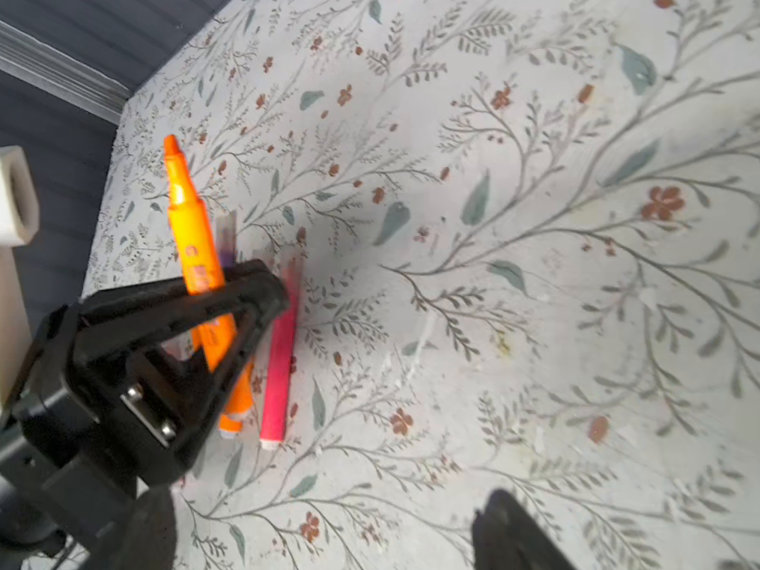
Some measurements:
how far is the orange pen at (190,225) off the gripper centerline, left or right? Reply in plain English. Roughly 5.2 cm to the left for the orange pen at (190,225).
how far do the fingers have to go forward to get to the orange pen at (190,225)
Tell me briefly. Approx. 11.8 cm.
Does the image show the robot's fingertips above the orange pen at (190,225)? No.
